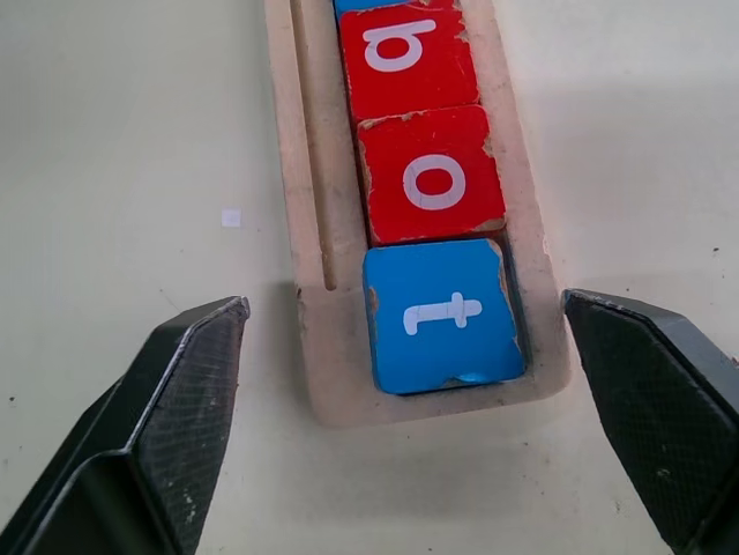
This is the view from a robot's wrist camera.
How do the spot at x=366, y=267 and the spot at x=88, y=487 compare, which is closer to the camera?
The spot at x=88, y=487

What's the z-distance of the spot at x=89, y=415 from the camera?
Around 2.4 inches

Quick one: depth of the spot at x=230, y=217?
Around 4.5 inches

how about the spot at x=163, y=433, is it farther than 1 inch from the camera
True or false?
True

